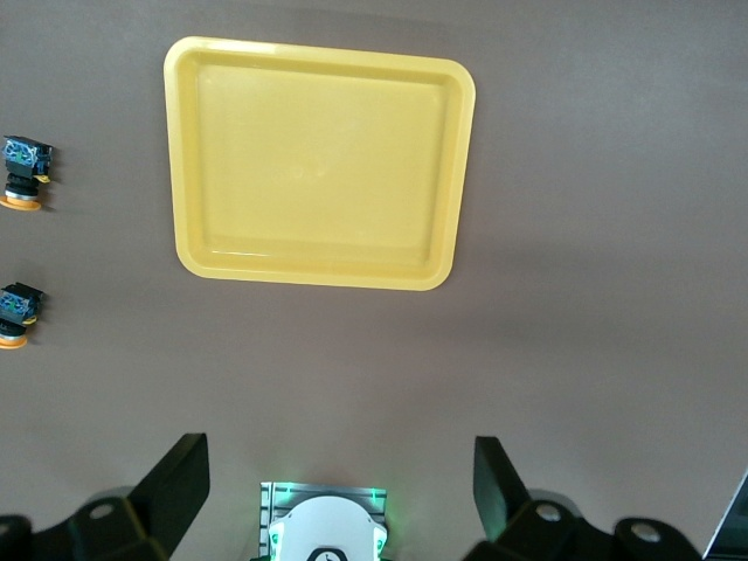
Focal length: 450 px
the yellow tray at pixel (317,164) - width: 33 cm.
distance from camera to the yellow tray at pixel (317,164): 54 cm.
